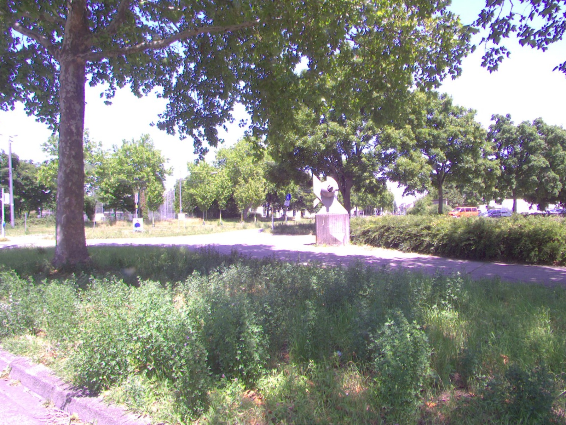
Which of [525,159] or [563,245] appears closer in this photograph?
[563,245]

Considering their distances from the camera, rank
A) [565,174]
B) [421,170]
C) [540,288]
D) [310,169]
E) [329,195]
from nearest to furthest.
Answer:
[540,288], [329,195], [421,170], [310,169], [565,174]

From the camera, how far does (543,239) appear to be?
910cm

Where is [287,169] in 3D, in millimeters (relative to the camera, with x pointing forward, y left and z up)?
(23607, -303, 2824)

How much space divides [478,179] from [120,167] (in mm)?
48590

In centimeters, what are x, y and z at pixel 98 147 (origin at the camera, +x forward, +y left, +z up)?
(5321, 2716, 923)

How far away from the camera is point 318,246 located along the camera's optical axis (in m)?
15.9

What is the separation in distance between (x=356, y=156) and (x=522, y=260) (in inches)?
652

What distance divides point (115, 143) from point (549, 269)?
59.3 m

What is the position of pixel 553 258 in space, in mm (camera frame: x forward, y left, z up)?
(9064, -7429, -1204)

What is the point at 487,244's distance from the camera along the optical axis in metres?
9.80

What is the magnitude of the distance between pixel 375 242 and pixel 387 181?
12339 mm

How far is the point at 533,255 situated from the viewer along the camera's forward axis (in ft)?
29.5

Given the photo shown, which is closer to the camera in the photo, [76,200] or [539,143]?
[76,200]

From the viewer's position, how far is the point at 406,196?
104 ft

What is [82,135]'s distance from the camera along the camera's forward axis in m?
8.80

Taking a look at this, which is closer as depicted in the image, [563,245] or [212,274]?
[212,274]

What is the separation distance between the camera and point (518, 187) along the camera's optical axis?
28.4 metres

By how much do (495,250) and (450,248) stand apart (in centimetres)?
135

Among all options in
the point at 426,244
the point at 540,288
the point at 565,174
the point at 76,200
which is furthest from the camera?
the point at 565,174

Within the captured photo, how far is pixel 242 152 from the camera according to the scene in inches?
2467

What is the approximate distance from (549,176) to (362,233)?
21964 mm

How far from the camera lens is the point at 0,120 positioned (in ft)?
33.4
